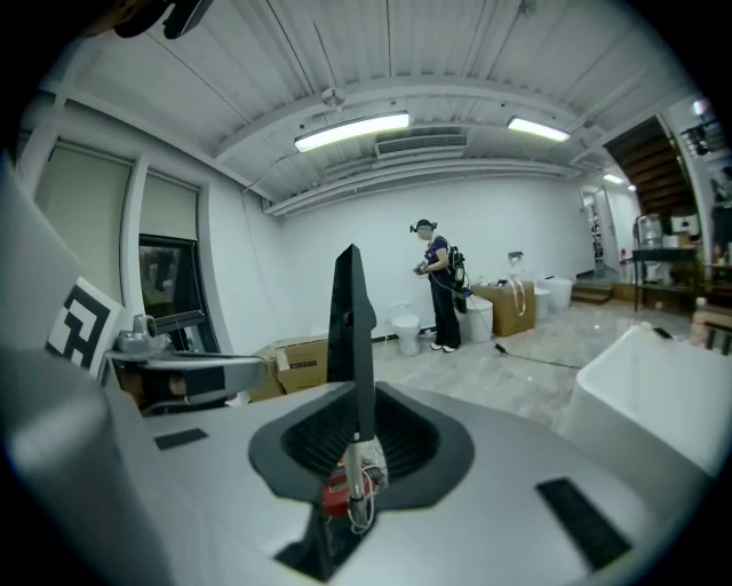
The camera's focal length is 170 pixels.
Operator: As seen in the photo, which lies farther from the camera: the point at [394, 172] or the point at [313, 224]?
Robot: The point at [313, 224] is the farther one.
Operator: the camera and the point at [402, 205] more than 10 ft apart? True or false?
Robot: false
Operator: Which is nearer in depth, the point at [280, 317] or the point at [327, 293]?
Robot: The point at [280, 317], I think.
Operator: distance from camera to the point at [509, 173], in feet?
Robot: Estimated at 7.0 ft.
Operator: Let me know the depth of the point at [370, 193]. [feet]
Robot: It's 8.5 ft away.
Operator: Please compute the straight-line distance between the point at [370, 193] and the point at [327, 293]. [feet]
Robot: Roughly 5.8 ft.
